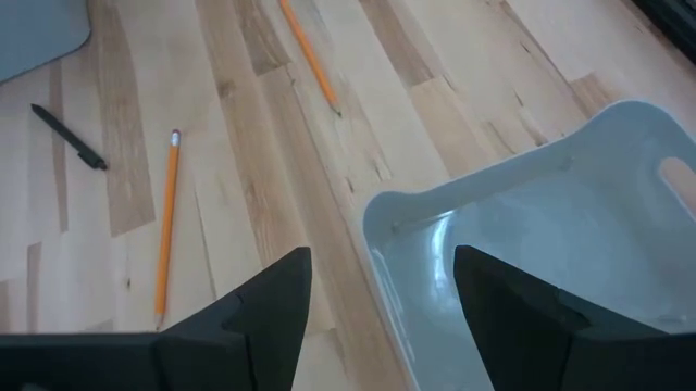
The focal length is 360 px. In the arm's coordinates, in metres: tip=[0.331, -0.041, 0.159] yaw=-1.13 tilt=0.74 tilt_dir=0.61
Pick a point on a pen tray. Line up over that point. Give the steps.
Pen tray: pixel (573, 211)
Spot straight below the gripper: (396, 303)
Offset right in the image ≈ 0.138 m
Offset up in the image ≈ 0.065 m
Image right, in the arm's axes = (cos(yaw), sin(yaw)) = (cos(-1.13), sin(-1.13)) = (0.427, -0.904)
Image up, in the arm's axes = (-sin(yaw), cos(yaw)) = (0.904, 0.427)
Move = offset right * image right + offset up * image up = 0.138 * (0.427, -0.904) + 0.065 * (0.904, 0.427) = (0.118, -0.097) m
Goal = tip + move = (0.331, -0.041) + (0.118, -0.097) = (0.449, -0.138) m
Length of the move = sqrt(0.118^2 + (-0.097)^2) = 0.153 m
Lined up before moving (within 0.02 m)? 0.153 >= 0.02, so no
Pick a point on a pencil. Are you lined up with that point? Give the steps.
Pencil: pixel (172, 163)
Spot straight below the gripper: (396, 303)
Offset right in the image ≈ -0.209 m
Offset up in the image ≈ 0.133 m
Image right, in the arm's axes = (cos(yaw), sin(yaw)) = (cos(-1.13), sin(-1.13)) = (0.427, -0.904)
Image up, in the arm's axes = (-sin(yaw), cos(yaw)) = (0.904, 0.427)
Move = offset right * image right + offset up * image up = -0.209 * (0.427, -0.904) + 0.133 * (0.904, 0.427) = (0.031, 0.246) m
Goal = tip + move = (0.331, -0.041) + (0.031, 0.246) = (0.362, 0.205) m
Length of the move = sqrt(0.031^2 + 0.246^2) = 0.248 m
Lined up (within 0.02 m)? 0.248 >= 0.02, so no
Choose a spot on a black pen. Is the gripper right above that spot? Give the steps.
Black pen: pixel (88, 155)
Spot straight below the gripper: (396, 303)
Offset right in the image ≈ -0.306 m
Offset up in the image ≈ 0.148 m
Image right, in the arm's axes = (cos(yaw), sin(yaw)) = (cos(-1.13), sin(-1.13)) = (0.427, -0.904)
Image up, in the arm's axes = (-sin(yaw), cos(yaw)) = (0.904, 0.427)
Move = offset right * image right + offset up * image up = -0.306 * (0.427, -0.904) + 0.148 * (0.904, 0.427) = (0.003, 0.340) m
Goal = tip + move = (0.331, -0.041) + (0.003, 0.340) = (0.334, 0.299) m
Length of the move = sqrt(0.003^2 + 0.340^2) = 0.340 m
Lined up (within 0.02 m)? 0.340 >= 0.02, so no
